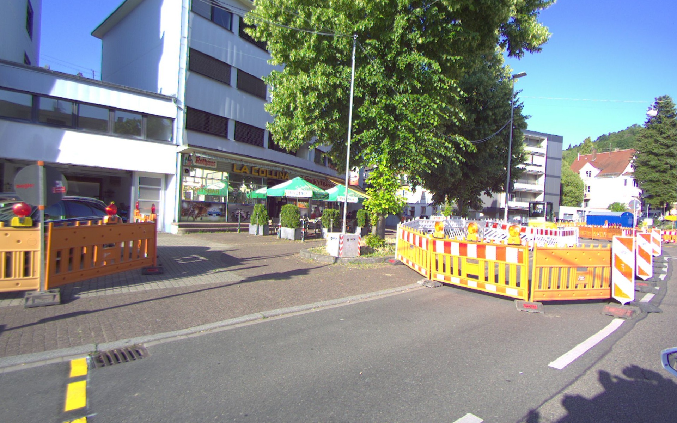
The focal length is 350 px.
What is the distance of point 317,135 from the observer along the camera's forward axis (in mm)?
10955

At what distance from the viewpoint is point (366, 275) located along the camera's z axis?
26.4ft

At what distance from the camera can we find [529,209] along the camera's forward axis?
18.5 meters

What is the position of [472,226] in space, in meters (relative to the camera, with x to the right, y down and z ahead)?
(5.98, 0.56, 15.82)

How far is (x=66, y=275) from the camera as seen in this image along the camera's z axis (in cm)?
564

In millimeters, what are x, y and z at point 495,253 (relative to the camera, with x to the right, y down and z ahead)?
(2900, 716, 6532)

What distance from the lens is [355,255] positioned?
9.76 m

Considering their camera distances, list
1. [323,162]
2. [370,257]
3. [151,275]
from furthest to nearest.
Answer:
[323,162]
[370,257]
[151,275]

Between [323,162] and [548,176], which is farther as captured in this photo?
[548,176]

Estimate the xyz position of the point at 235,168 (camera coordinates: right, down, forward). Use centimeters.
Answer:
(-561, -233, 1848)

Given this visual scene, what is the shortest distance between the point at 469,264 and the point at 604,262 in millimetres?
4064

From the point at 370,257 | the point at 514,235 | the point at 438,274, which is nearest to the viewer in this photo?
the point at 438,274

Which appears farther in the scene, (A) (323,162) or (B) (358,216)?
(A) (323,162)

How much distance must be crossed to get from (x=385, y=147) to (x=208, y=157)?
29.8ft

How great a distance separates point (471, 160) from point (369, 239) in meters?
10.3

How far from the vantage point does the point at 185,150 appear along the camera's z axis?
16.0 meters

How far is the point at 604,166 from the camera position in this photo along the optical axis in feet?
229

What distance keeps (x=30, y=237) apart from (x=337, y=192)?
15.8m

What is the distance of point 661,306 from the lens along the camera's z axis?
640cm

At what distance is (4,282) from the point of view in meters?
5.03

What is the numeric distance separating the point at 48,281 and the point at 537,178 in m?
59.7

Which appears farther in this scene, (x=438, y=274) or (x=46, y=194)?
(x=438, y=274)

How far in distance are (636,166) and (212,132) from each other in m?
78.8
